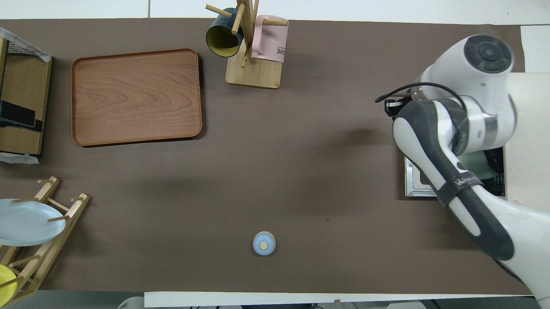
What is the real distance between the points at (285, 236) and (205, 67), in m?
0.55
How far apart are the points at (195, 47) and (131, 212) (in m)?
0.52
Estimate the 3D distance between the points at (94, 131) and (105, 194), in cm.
18.5
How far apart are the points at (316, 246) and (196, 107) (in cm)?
52.6
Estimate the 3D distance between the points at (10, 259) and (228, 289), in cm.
60.5
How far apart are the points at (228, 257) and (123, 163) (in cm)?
40.1
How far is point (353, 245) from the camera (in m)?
0.84
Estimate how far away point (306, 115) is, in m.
0.86
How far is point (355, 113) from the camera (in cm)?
86.9
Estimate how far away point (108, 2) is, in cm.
89.1
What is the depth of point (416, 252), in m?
0.83
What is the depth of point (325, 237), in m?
0.84
